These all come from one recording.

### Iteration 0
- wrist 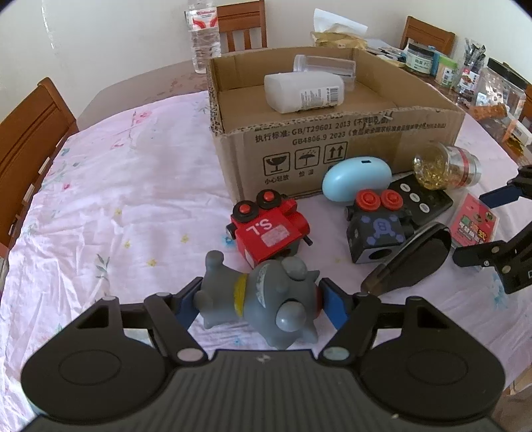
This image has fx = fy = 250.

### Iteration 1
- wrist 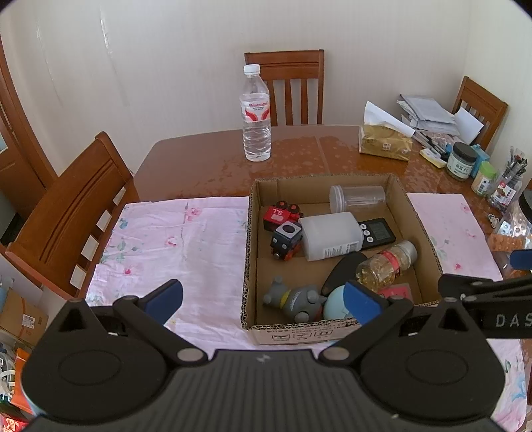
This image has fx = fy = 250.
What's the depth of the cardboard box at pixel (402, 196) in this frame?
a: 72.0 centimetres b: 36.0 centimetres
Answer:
b
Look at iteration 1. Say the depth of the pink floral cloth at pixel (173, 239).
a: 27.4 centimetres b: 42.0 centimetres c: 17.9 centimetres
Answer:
b
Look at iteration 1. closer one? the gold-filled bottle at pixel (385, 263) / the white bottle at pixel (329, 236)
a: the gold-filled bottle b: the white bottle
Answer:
a
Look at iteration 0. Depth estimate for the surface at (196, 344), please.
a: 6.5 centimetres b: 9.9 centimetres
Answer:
a
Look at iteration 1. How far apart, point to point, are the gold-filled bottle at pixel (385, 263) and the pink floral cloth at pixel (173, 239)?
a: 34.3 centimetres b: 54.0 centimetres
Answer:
a
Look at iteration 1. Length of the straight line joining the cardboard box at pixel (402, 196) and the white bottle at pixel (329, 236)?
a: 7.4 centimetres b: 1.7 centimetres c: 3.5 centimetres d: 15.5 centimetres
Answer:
d
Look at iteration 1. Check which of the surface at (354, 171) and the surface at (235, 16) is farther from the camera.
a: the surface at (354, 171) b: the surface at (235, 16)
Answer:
b
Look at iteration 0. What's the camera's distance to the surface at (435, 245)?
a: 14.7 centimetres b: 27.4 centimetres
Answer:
a
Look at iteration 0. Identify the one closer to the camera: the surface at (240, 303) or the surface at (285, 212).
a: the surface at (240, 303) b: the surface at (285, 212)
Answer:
a
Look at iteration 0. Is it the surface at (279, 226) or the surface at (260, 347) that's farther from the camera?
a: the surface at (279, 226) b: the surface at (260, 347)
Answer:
a
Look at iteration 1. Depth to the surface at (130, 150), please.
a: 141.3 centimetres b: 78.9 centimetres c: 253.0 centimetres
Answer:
a
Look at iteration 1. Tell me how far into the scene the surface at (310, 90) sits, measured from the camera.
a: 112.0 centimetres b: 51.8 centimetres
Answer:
a
